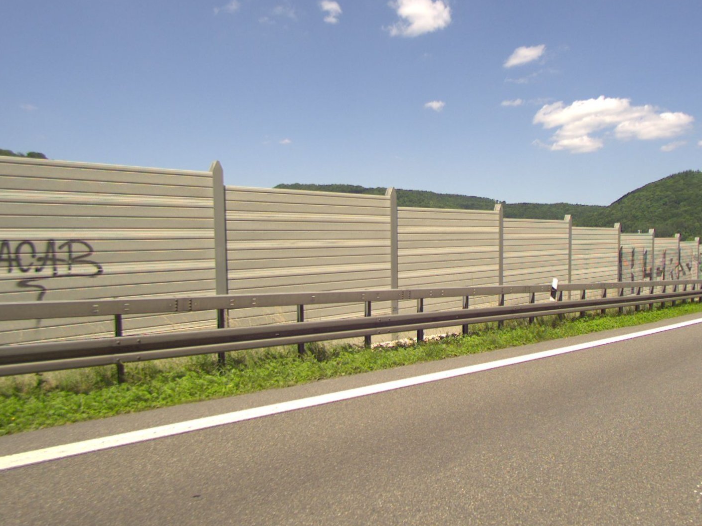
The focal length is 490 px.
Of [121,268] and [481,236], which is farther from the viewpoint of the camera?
[481,236]

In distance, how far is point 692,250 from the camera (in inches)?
974

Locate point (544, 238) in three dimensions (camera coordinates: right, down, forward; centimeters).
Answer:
(599, -74, 1491)

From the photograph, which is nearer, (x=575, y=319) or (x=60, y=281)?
(x=60, y=281)

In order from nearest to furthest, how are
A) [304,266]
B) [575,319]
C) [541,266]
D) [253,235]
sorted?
[253,235]
[304,266]
[575,319]
[541,266]

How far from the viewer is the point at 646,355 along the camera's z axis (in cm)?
837

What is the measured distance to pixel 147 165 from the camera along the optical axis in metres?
8.00

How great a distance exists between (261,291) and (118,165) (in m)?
2.82

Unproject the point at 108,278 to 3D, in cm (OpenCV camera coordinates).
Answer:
(-360, 23, 774)

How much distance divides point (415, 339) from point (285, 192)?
12.3ft

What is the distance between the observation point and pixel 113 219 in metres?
7.77

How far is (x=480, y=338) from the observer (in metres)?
9.59

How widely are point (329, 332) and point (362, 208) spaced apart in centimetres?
351

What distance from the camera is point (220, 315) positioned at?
860 centimetres

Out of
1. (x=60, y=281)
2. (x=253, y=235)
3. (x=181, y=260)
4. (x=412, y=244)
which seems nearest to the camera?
(x=60, y=281)

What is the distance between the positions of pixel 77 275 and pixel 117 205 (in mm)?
1133

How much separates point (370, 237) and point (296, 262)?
1869 mm

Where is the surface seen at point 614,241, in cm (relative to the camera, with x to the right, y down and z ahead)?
(999, -78, 1801)

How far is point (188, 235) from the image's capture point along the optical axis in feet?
27.5

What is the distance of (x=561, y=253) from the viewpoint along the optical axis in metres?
15.6

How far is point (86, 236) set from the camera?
7546 millimetres

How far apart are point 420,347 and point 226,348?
140 inches

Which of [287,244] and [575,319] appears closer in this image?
[287,244]
